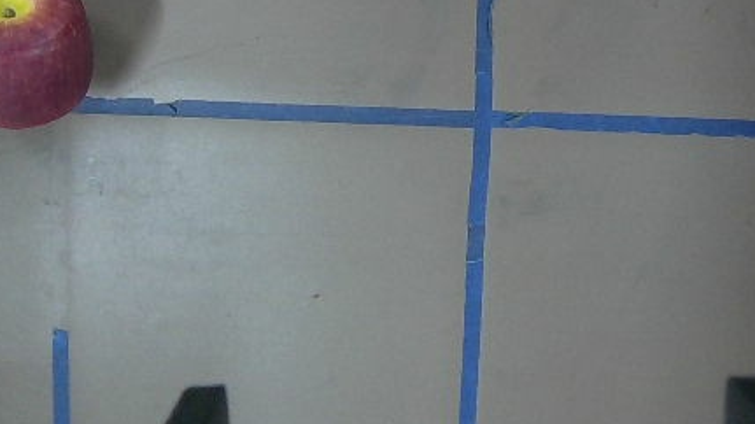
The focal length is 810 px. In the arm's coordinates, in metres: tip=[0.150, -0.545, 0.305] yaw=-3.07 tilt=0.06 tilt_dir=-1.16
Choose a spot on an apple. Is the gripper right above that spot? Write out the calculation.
Apple: pixel (13, 41)
Going straight down, the gripper lands at: (445, 177)
Gap right in the image ~ -0.215 m
Gap up in the image ~ 0.082 m
Image right, in the arm's axes = (cos(yaw), sin(yaw)) = (cos(-3.07), sin(-3.07)) = (-0.997, -0.072)
Image up, in the arm's axes = (-sin(yaw), cos(yaw)) = (0.072, -0.997)
Move = gap right * image right + gap up * image up = -0.215 * (-0.997, -0.072) + 0.082 * (0.072, -0.997) = (0.220, -0.066) m
New position = tip + move = (0.150, -0.545) + (0.220, -0.066) = (0.370, -0.611) m
Length of the move = sqrt(0.220**2 + (-0.066)**2) = 0.230 m
Lined up (within 0.02 m)? 0.230 >= 0.02, so no
